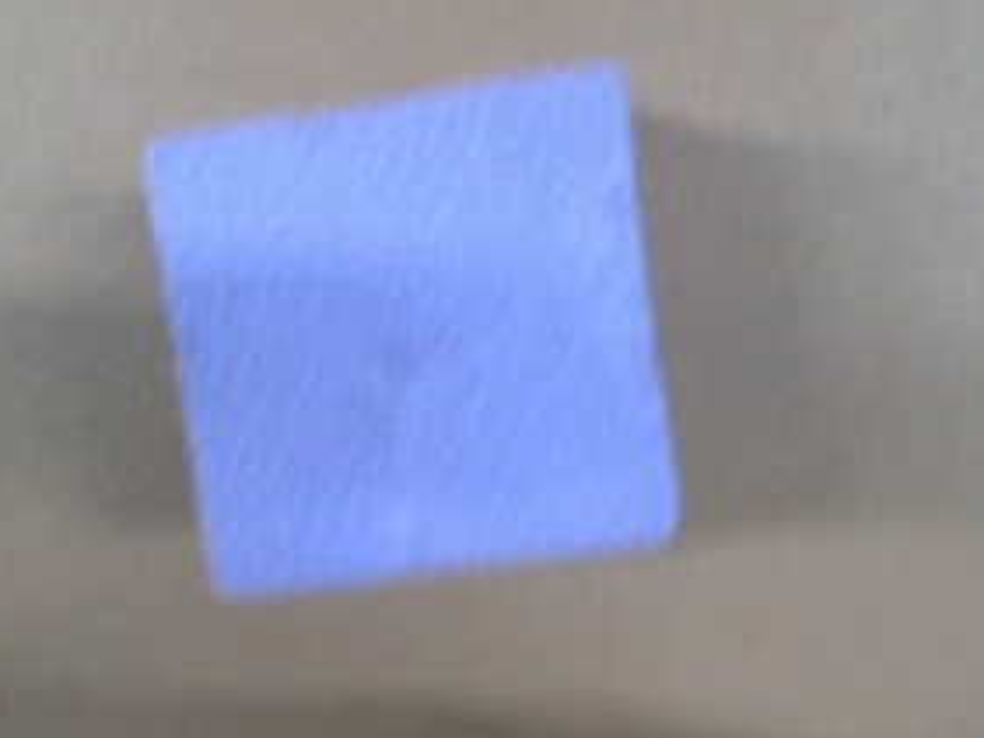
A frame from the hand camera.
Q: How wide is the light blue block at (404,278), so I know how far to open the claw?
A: 0.058 metres
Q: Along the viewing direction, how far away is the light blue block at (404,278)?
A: 0.166 metres
